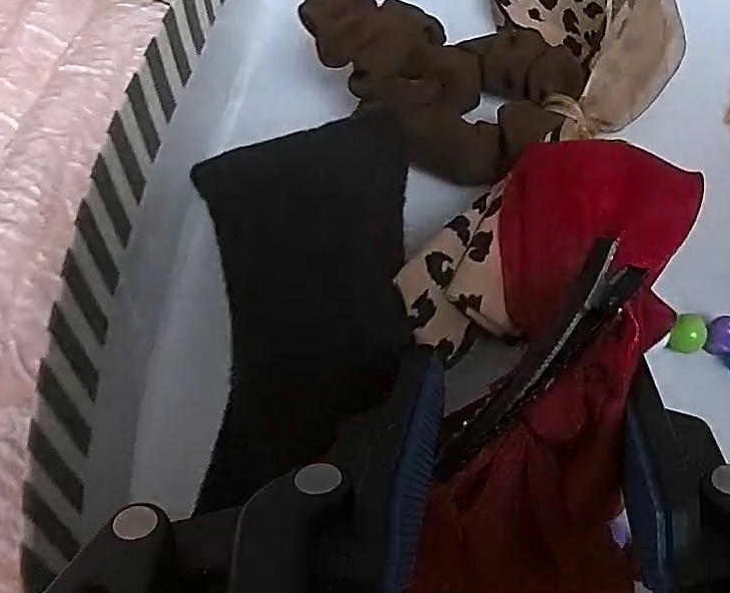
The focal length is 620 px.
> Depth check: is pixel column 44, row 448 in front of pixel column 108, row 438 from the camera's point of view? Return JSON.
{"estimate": true}
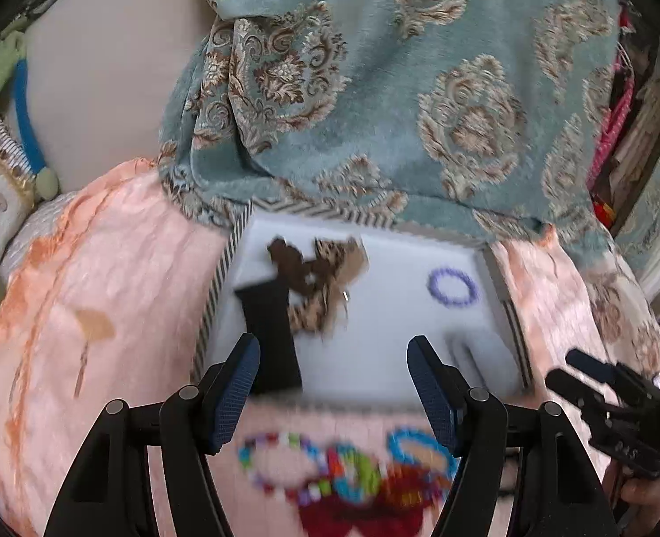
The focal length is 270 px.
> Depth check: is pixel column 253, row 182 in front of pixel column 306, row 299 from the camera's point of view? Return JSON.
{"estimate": false}
